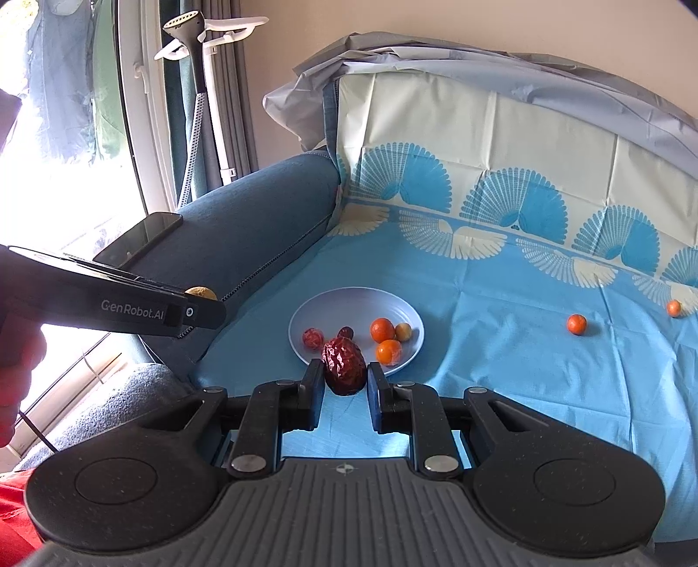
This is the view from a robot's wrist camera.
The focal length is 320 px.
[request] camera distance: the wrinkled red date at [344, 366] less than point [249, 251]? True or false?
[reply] True
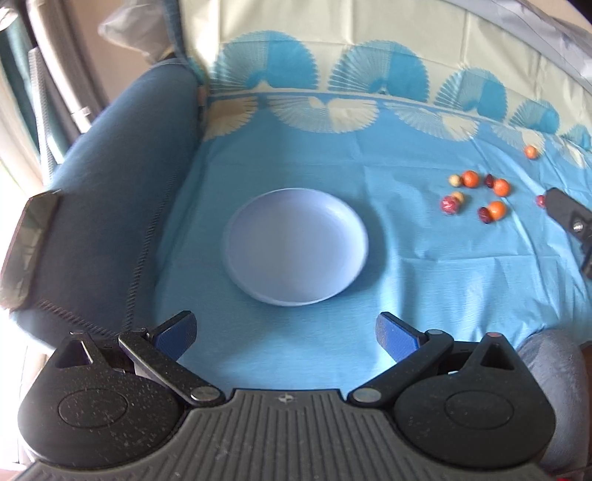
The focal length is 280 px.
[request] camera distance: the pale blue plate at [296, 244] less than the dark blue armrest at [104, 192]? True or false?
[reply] False
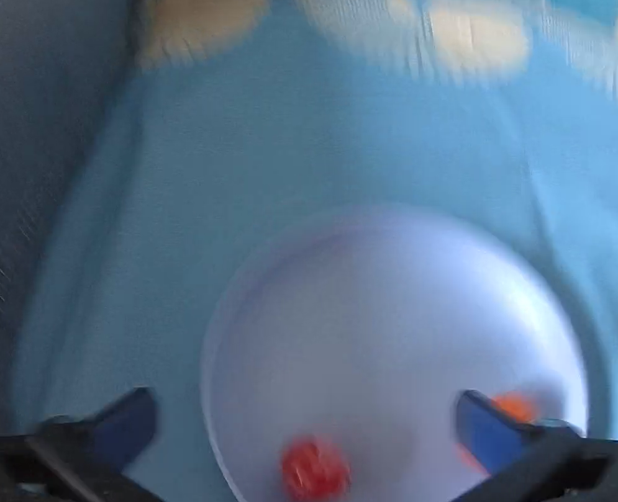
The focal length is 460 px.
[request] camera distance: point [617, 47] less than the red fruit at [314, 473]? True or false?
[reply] False
